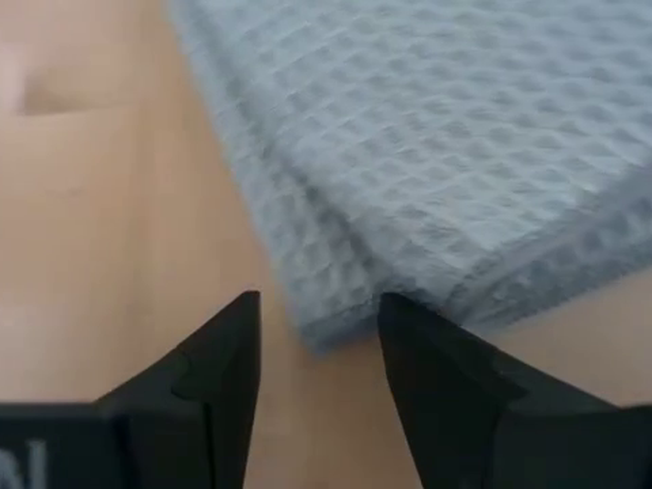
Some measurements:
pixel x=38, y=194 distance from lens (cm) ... 13.7
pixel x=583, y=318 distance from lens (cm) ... 11.8
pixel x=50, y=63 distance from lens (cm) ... 14.2
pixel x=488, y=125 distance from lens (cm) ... 11.6
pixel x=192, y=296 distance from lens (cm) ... 12.7
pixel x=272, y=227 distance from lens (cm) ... 12.4
